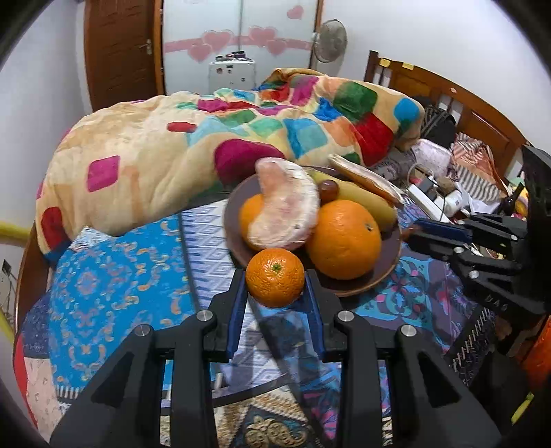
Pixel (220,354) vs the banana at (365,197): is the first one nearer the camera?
Yep
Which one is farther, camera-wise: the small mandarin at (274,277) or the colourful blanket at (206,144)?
colourful blanket
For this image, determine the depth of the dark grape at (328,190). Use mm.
168
